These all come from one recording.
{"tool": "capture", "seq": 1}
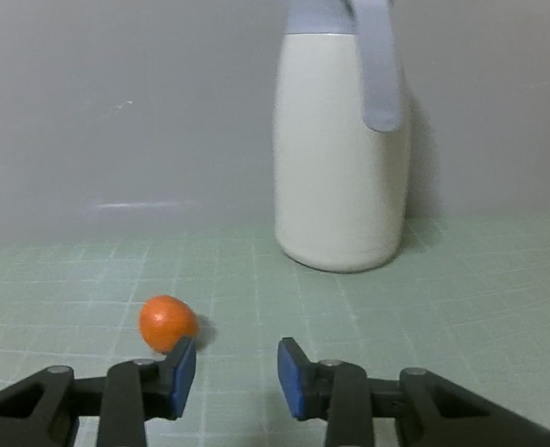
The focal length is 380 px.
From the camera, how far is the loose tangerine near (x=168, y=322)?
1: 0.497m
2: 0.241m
2
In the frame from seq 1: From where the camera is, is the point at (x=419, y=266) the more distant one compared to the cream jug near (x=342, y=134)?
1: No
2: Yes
2
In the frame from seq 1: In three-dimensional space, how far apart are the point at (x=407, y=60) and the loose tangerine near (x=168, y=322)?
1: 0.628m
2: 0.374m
2
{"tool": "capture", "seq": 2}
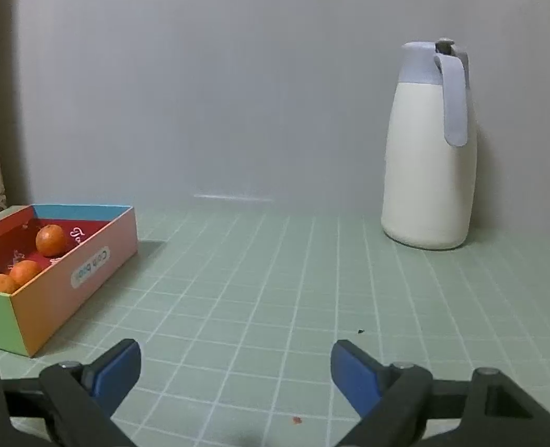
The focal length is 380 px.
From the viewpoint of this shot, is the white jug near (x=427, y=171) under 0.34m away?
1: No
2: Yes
1
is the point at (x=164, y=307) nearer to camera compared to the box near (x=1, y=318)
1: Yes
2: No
2
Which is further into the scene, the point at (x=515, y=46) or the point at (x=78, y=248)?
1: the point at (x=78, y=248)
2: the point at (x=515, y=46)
2
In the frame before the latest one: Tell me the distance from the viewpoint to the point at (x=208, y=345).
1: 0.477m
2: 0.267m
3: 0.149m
2
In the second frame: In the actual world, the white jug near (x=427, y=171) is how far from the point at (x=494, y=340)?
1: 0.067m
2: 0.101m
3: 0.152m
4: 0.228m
4
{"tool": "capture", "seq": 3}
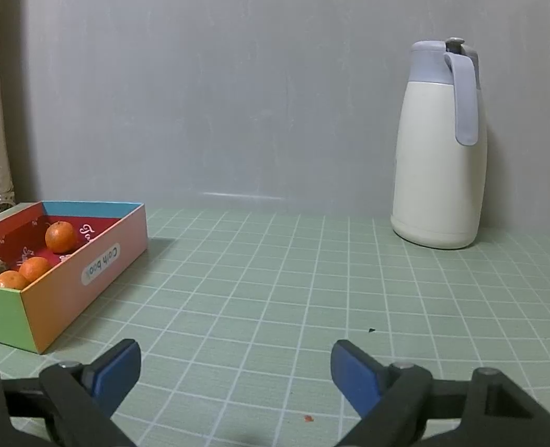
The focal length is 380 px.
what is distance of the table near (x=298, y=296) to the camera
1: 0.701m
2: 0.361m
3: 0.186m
2
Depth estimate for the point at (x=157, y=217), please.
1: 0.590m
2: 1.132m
1
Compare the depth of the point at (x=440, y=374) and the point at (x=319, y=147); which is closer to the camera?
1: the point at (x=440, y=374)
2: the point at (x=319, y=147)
1
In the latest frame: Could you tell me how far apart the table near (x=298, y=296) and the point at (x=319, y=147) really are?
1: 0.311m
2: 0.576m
1
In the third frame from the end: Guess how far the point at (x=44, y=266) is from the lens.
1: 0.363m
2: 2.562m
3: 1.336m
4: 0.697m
1
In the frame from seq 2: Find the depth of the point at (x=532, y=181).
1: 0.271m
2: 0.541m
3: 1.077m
2
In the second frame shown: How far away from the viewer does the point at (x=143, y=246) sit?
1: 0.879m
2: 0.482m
2
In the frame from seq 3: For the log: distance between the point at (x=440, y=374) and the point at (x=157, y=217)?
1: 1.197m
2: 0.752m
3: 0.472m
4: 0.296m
3
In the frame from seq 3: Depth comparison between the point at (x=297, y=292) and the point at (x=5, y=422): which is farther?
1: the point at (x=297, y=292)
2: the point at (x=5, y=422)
1
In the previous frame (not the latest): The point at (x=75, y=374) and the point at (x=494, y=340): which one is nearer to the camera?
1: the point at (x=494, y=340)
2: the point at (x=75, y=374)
2
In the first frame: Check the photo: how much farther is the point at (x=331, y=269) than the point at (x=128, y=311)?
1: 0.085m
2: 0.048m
2
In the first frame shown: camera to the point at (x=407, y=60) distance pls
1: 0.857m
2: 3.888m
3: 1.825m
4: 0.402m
4
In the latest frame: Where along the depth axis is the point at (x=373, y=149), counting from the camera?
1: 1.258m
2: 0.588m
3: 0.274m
2
